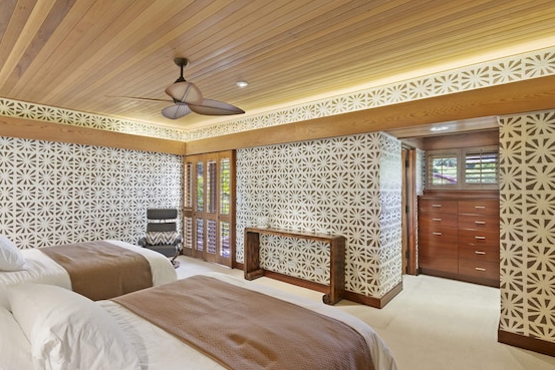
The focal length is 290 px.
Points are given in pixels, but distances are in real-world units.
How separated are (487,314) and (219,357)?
3393 mm

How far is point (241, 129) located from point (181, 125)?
1467mm

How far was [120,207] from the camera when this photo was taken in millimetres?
4957

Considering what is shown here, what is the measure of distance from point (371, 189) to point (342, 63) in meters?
1.49

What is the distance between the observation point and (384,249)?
12.0 feet

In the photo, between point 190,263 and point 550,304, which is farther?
point 190,263

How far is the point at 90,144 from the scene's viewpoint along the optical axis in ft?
14.8

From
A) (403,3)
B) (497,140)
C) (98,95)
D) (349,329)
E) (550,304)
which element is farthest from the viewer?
(497,140)

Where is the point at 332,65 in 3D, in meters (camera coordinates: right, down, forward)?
(0.56, -1.23, 3.07)

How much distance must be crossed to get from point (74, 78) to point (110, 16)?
5.12 feet

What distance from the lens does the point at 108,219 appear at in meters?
4.80

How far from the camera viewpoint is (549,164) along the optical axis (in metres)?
2.65

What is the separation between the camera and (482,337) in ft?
9.44

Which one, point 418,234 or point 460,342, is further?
point 418,234

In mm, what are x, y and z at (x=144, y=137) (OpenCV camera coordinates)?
(-2393, -842, 5124)

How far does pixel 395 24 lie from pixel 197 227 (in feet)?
15.4

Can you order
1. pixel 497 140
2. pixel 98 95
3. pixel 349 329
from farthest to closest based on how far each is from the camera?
pixel 497 140
pixel 98 95
pixel 349 329

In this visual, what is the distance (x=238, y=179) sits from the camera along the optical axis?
514cm

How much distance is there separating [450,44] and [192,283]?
2.99 meters

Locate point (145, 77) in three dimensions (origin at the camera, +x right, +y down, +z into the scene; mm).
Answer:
(-1470, -1187, 3176)

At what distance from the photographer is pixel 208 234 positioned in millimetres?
5483

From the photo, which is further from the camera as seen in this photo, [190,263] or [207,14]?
[190,263]

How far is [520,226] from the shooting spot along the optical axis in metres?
2.77
